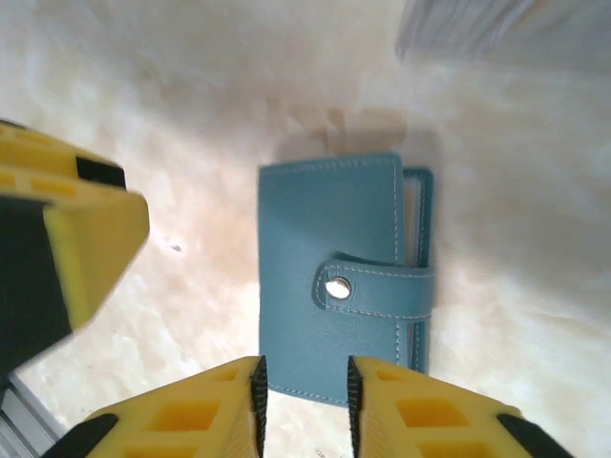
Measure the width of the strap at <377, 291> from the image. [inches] It's about 0.8 inches across.
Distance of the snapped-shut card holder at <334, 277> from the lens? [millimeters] Its depth is about 151 millimeters.
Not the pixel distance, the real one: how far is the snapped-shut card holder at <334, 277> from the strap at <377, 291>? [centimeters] Approximately 1.8 centimeters.
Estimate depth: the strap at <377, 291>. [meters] About 0.146 meters.
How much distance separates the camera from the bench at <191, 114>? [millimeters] It's about 217 millimeters away.
